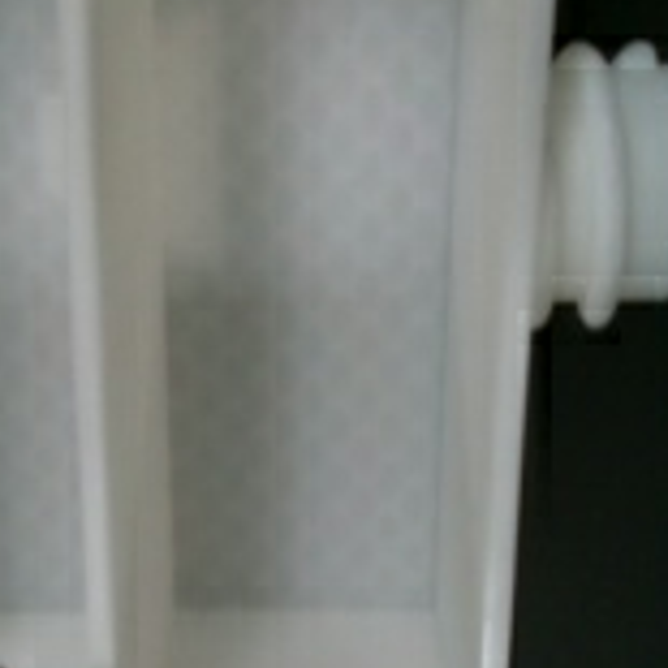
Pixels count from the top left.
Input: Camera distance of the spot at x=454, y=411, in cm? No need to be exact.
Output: Around 14 centimetres.
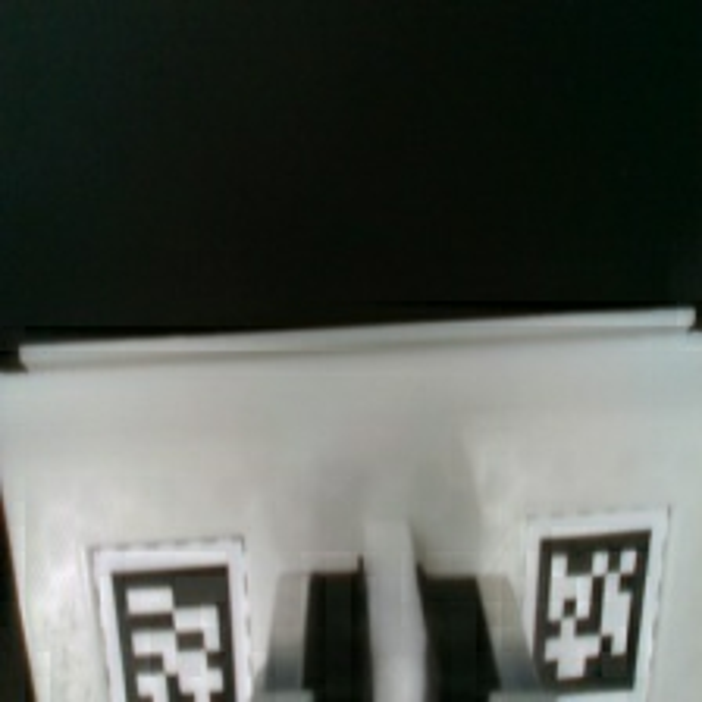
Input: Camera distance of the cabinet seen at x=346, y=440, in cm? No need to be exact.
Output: Around 11 centimetres.
